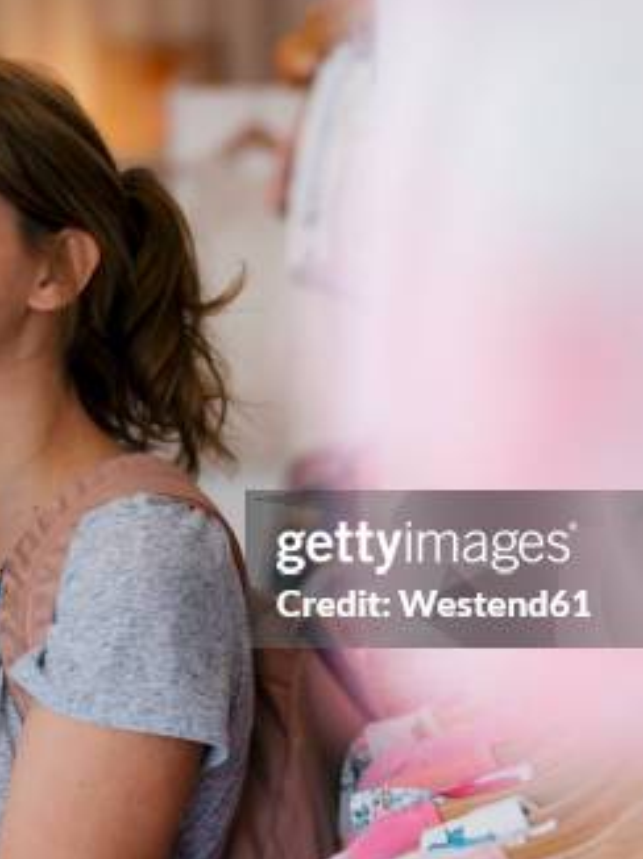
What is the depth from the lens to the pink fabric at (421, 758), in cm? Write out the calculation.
Opposite edges: (367, 765), (500, 765)
Actual span parallel to the image plane ~ 6.6 cm
Span in the image = 500 - 367 = 133 px
Focal length ~ 1790 px
Depth = focal length * actual span / span in the image = 1790 * 6.6 / 133 = 88.8 cm
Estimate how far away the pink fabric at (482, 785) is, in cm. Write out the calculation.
Opposite edges: (436, 797), (527, 770)
Actual span parallel to the image plane ~ 4.6 cm
Span in the image = sqrt((527 - 436)**2 + (797 - 770)**2) = 95 px
Depth = focal length * actual span / span in the image = 1790 * 4.6 / 95 = 86.7 cm
